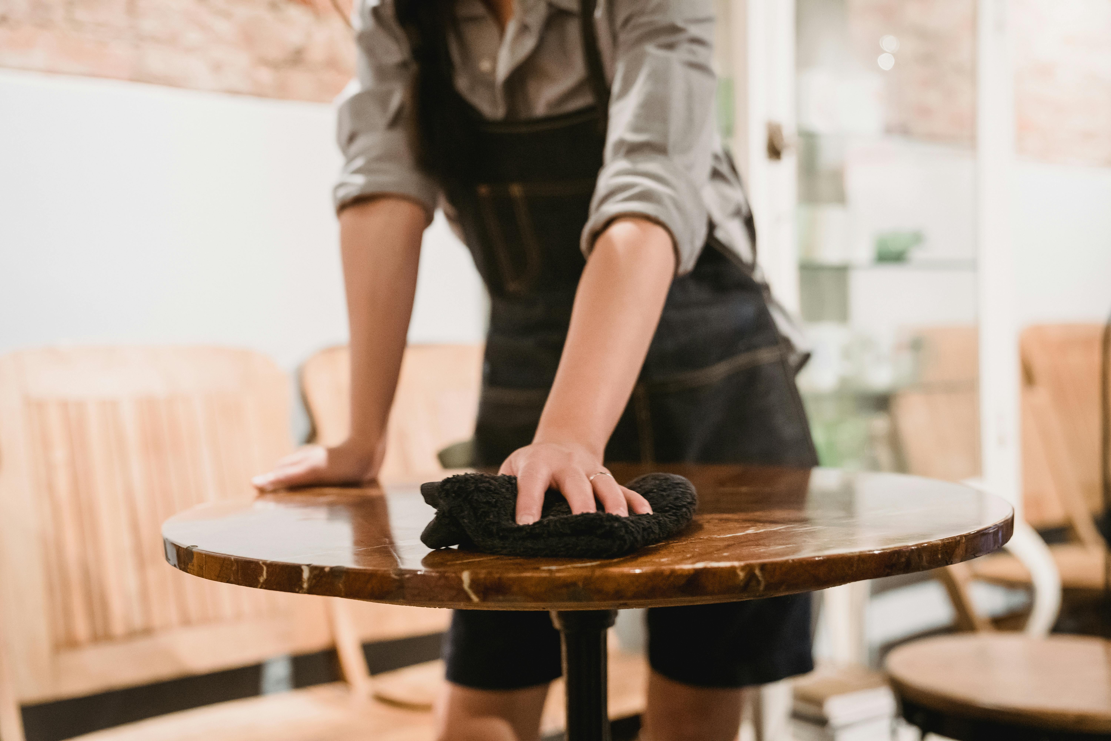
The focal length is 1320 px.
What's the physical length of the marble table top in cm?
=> It's about 61 centimeters long.
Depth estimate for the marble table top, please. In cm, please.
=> 88 centimeters from the camera.
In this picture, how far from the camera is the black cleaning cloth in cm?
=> Maybe 93 centimeters.
